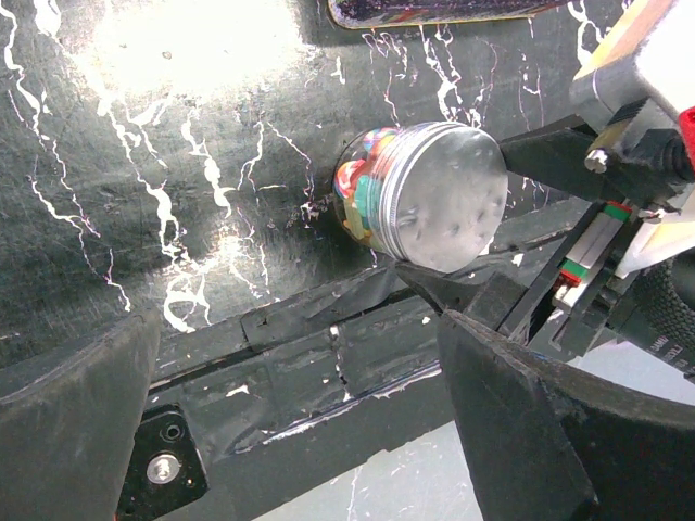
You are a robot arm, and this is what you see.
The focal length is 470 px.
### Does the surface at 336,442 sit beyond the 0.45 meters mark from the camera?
nope

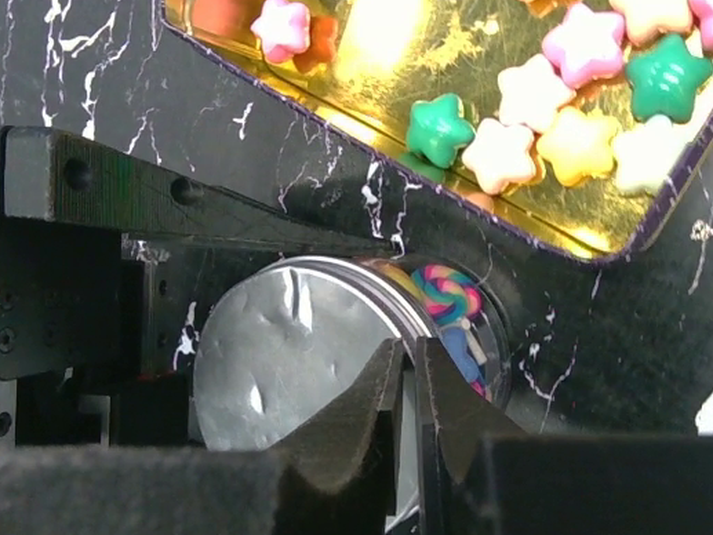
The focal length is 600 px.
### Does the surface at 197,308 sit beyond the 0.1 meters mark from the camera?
yep

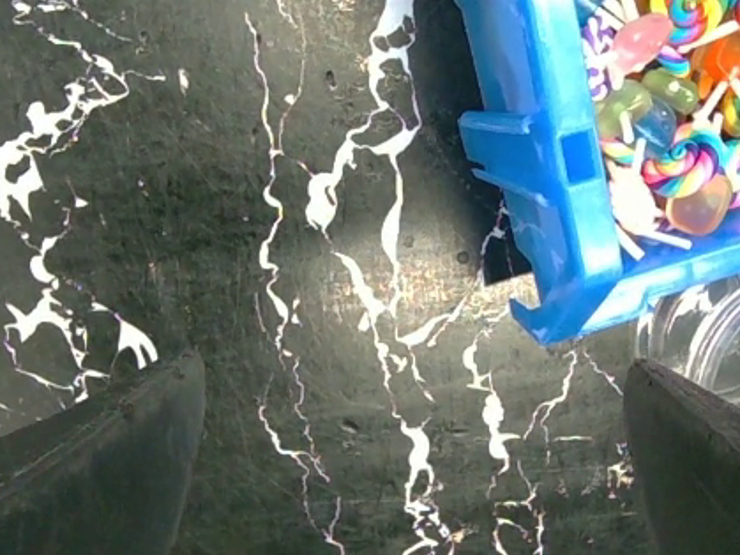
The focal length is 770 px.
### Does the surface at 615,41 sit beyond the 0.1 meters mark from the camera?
yep

